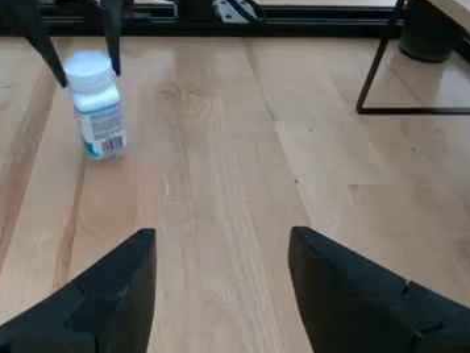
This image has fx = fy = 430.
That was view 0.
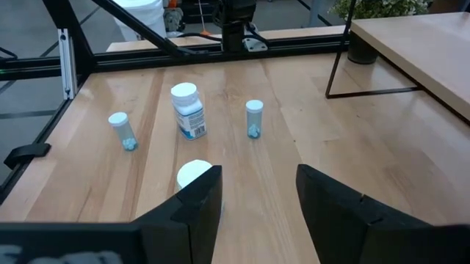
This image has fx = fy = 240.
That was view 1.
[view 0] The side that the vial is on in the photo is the left.
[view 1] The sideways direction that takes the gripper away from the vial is right.
